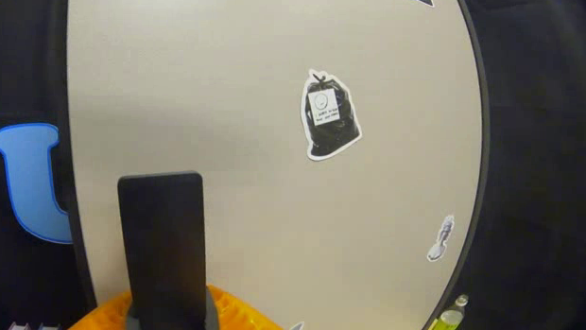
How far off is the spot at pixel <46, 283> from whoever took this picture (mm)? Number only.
480
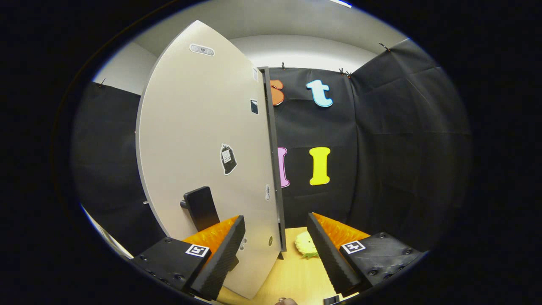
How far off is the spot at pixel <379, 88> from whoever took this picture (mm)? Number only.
615
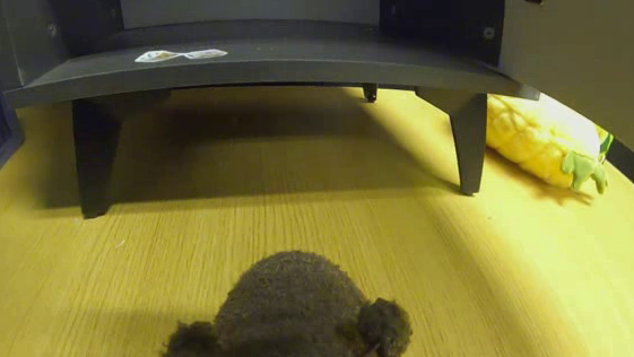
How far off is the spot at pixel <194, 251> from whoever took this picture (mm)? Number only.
210
